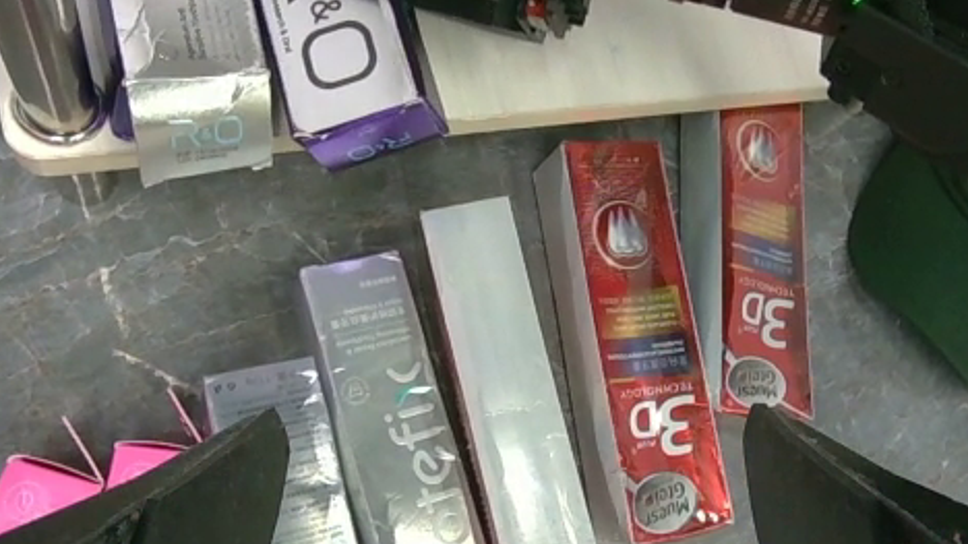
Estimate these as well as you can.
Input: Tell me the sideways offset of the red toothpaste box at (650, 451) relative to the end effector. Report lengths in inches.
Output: right 2.4
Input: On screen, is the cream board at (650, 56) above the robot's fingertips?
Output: yes
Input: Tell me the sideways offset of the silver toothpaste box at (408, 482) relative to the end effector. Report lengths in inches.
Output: left 1.8
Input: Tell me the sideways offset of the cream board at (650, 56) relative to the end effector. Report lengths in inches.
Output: right 2.6
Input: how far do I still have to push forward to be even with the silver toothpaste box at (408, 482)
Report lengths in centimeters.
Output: 8.3
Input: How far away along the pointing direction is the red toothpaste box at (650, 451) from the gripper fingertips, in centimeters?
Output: 11.7
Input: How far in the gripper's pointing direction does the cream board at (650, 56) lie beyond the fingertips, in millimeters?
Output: 276
